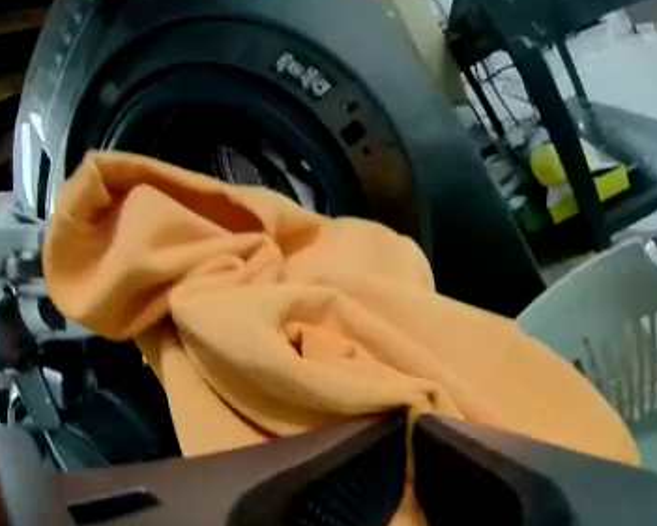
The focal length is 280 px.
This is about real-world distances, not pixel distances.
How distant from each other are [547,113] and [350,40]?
0.346 m

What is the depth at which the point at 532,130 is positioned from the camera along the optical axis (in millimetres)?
661

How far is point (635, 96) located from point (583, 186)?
6.223 feet

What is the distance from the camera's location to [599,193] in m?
0.399

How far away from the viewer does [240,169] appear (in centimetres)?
75.3

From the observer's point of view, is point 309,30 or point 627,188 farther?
point 627,188

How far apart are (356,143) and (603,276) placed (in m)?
0.226

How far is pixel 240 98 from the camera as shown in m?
0.249

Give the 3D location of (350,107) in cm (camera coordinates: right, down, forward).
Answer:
(1.4, -13.3, 22.9)

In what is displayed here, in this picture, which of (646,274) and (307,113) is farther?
(307,113)

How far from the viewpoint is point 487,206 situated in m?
0.246

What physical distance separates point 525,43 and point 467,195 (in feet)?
0.894

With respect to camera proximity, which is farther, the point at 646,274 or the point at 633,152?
the point at 633,152

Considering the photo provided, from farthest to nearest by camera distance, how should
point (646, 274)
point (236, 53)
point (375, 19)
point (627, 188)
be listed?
point (627, 188) > point (236, 53) > point (375, 19) > point (646, 274)

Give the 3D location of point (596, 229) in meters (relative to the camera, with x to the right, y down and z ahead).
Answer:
(0.506, -0.074, 0.384)

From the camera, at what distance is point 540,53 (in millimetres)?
271

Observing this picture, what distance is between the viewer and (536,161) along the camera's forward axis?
20.17 inches

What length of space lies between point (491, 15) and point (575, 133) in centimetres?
23.1

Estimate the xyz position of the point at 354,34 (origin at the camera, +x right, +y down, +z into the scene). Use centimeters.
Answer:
(1.0, -18.2, 19.5)

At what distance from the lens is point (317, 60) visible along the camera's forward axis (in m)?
0.214

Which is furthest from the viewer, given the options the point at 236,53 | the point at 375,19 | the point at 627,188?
the point at 627,188

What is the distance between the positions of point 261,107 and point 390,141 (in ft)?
0.399

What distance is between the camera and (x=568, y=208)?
44.3 cm
